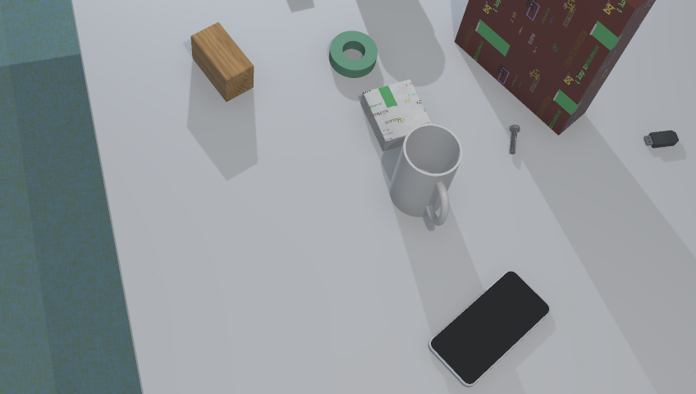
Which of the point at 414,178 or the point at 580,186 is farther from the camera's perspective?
the point at 580,186

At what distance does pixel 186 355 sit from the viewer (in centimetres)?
107.9

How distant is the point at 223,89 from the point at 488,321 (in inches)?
17.99

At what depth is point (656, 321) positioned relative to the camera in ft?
3.81

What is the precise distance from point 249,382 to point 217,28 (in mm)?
471

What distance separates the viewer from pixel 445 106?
4.183 feet

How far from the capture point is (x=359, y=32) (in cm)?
129.3

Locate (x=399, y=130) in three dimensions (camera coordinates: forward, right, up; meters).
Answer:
(1.216, 0.068, 0.088)

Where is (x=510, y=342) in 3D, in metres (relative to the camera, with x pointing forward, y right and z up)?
(1.120, 0.198, -0.177)

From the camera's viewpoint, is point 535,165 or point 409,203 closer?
point 409,203

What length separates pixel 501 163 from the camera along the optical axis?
4.077 ft

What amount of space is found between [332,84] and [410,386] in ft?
1.42

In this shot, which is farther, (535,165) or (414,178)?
(535,165)

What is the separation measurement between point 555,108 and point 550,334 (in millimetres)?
308

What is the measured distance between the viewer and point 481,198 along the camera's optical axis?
3.988ft

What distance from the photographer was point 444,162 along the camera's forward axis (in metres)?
1.18

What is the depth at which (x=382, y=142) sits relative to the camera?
122.2cm

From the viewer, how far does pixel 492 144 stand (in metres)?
1.25

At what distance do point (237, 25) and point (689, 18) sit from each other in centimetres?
68.0

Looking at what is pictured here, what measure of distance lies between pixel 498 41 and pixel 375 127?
0.20 meters

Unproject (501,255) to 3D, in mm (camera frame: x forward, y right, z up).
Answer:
(1181, 197, -75)
